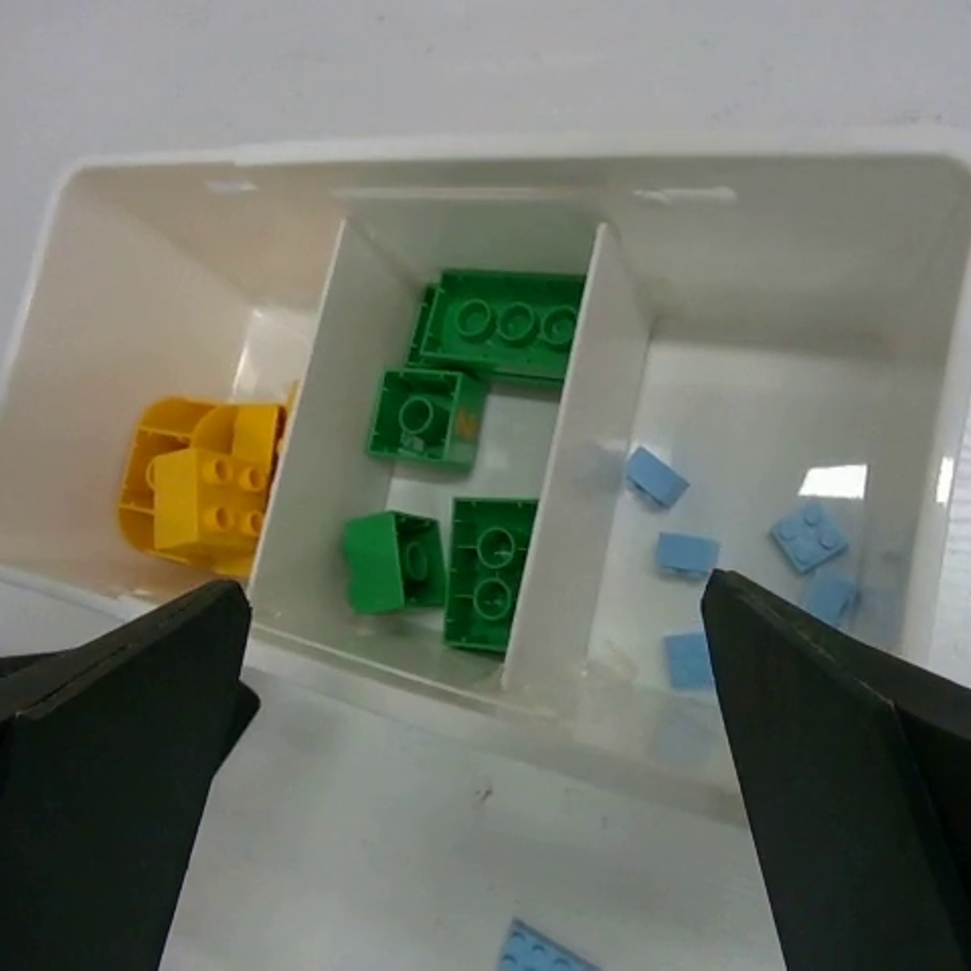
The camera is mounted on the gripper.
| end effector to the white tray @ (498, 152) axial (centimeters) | 11.0 |
